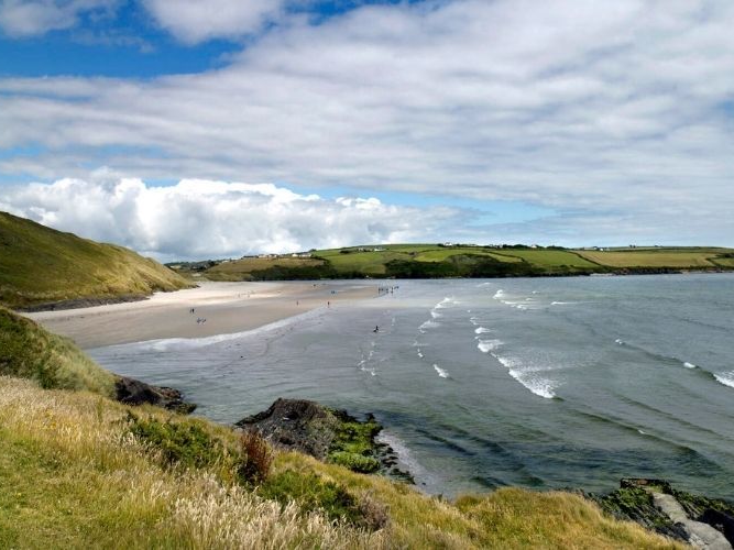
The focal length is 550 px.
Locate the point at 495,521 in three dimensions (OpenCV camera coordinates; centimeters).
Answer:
(354, 678, 1486)

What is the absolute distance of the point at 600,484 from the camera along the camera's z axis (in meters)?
21.6

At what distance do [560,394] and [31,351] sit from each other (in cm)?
3043

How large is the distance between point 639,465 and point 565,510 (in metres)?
9.82

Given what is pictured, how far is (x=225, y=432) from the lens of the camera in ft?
60.7

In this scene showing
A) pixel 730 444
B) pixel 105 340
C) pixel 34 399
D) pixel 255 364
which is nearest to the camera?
pixel 34 399

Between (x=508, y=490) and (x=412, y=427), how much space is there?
40.5 feet

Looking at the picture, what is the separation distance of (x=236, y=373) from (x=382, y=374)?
38.2 feet

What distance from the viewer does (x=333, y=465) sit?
18.7 metres

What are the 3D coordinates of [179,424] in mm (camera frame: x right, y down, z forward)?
(-4927, 3944, 14683)

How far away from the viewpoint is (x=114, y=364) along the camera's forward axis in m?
48.0

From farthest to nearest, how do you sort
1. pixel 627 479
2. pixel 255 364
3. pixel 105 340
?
pixel 105 340 > pixel 255 364 > pixel 627 479

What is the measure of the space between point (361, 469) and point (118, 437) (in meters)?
13.3

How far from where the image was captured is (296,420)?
2853 centimetres

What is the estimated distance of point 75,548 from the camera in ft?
21.6

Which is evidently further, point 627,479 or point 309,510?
point 627,479

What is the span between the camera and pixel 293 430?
26.9 metres

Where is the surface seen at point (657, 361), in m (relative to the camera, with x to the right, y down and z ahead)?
(25.49, 7.59, 46.89)

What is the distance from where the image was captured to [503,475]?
22.5 meters

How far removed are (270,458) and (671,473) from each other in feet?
60.0

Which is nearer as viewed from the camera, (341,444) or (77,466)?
(77,466)

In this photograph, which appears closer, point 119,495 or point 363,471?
point 119,495

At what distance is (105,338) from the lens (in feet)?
208
